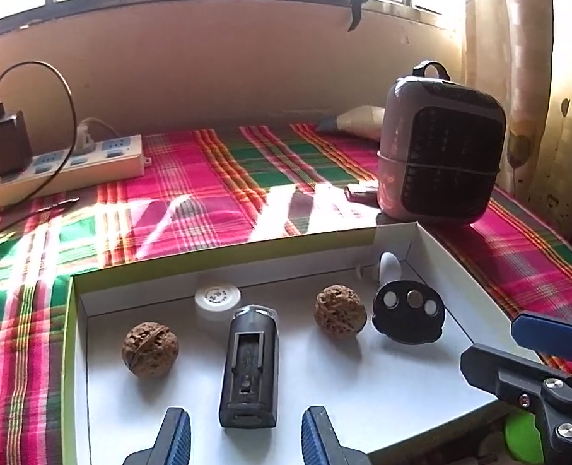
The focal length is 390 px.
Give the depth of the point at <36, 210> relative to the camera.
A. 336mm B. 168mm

A. 336mm

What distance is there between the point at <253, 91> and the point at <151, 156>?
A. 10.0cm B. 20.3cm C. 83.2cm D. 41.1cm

B. 20.3cm

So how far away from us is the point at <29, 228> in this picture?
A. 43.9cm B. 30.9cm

B. 30.9cm

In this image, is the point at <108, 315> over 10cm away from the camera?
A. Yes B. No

A. Yes

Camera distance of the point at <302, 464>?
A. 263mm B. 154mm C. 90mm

B. 154mm

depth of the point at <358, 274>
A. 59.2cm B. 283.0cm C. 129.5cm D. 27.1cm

D. 27.1cm

